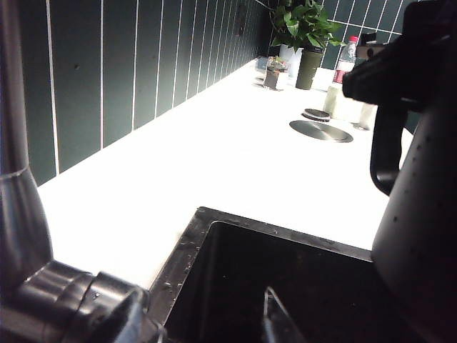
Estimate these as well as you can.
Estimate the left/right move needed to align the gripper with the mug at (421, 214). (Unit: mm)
Right by 70mm
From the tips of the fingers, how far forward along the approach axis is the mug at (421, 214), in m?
0.022m
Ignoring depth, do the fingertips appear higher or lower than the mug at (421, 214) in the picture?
Lower
